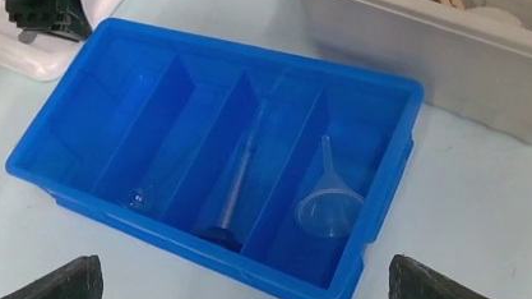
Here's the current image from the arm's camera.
In the picture, would the small funnel be moved right or left to get to the blue divided tray at <152, 113>?
a. left b. right
a
In the camera image, is the small funnel up or down from the blue divided tray at <152, 113>?
a. up b. down
b
